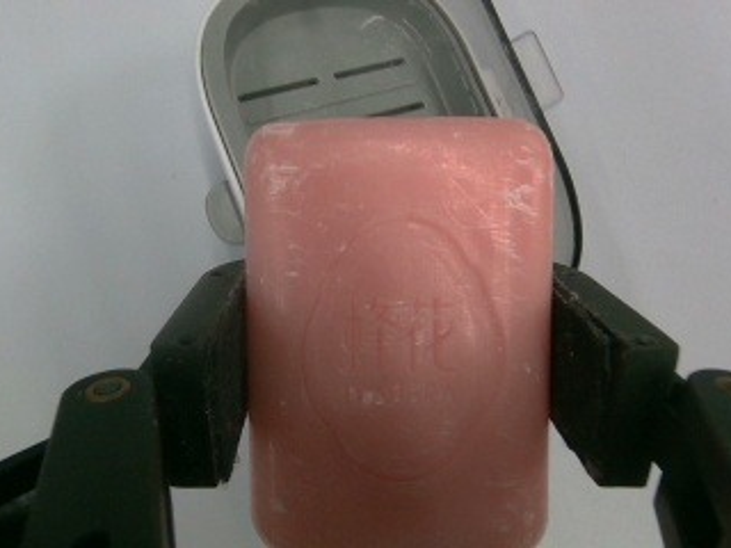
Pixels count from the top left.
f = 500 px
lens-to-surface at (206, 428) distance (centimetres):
6.4
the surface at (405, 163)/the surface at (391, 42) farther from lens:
surface at (391, 42)
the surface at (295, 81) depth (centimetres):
15.8
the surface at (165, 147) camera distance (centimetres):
18.7
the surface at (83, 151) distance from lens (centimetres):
18.6
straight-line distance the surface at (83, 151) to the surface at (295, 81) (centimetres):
9.2
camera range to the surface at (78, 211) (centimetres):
18.4
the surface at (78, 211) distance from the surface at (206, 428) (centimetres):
15.5
